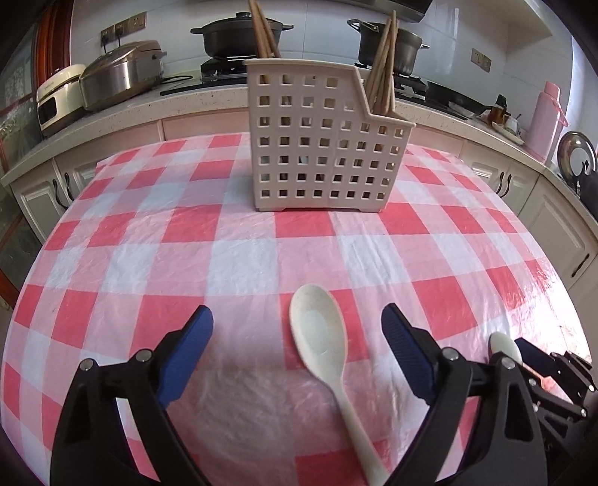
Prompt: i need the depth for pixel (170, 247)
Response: 19.0 centimetres

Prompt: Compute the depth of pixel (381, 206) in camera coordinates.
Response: 23.6 centimetres

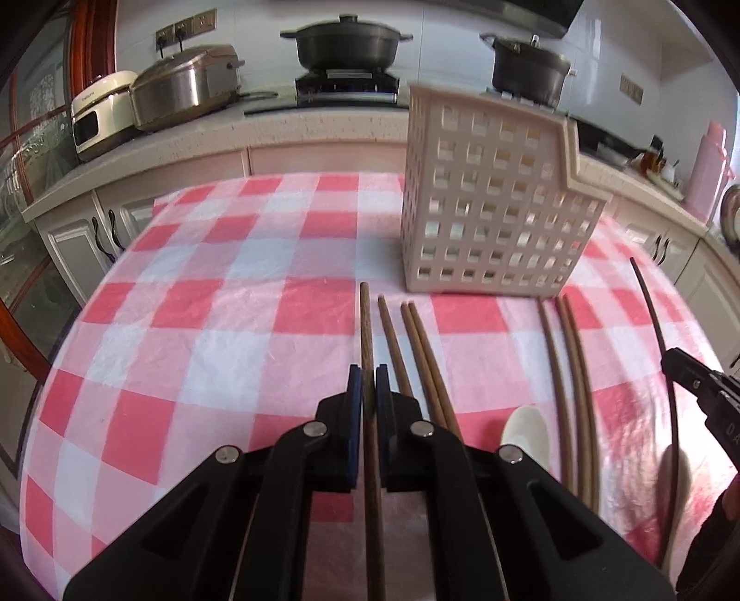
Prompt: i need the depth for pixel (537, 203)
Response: 15.1 centimetres

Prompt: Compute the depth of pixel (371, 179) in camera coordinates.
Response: 37.8 centimetres

